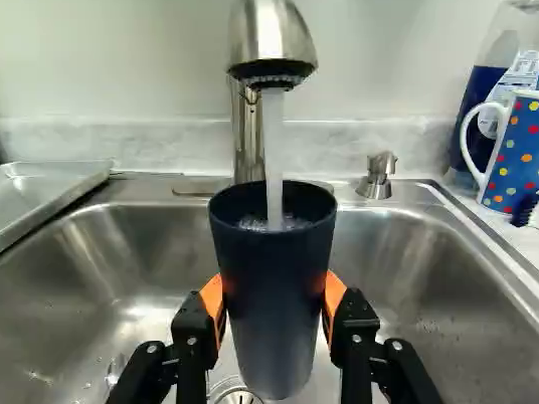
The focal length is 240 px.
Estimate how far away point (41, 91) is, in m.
0.406
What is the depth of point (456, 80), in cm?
37.0
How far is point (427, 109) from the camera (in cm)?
39.4
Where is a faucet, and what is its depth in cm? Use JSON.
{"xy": [375, 187], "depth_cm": 35.7}
